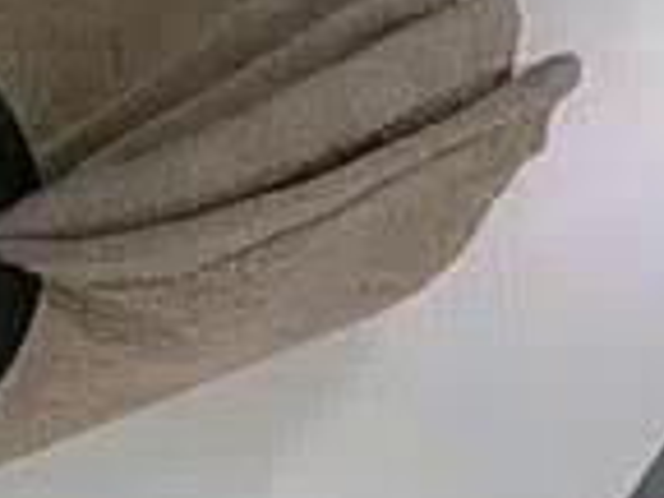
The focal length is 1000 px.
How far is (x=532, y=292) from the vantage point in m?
0.425

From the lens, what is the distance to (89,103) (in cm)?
32.4

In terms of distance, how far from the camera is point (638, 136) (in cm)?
43.7

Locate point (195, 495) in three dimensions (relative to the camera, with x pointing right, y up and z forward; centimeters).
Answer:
(-4.9, -9.0, 37.2)

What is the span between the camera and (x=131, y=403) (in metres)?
0.329

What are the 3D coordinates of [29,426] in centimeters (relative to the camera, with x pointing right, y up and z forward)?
(-9.3, -5.5, 31.7)

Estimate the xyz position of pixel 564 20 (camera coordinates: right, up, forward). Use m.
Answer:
(0.098, 0.096, 0.413)

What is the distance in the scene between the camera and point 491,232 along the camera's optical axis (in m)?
0.411

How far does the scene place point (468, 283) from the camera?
40.9 cm

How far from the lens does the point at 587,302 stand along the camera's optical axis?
17.21 inches

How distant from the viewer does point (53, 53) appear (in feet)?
1.048

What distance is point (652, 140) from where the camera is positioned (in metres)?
0.441
